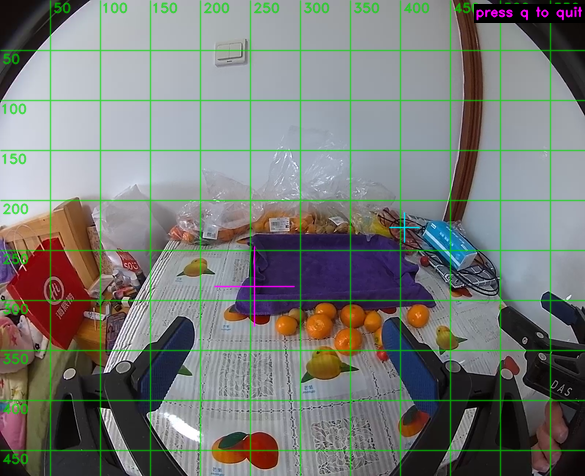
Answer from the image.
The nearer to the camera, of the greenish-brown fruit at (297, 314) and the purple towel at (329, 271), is the greenish-brown fruit.
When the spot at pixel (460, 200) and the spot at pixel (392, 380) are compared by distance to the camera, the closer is the spot at pixel (392, 380).
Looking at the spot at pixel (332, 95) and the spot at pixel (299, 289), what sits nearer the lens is the spot at pixel (299, 289).
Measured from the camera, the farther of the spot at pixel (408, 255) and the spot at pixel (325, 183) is the spot at pixel (408, 255).
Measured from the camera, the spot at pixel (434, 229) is 53.1 centimetres away.
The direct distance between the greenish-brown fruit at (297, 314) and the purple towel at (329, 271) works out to 15.1 centimetres.
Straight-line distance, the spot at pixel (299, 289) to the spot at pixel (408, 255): 33.0 centimetres.
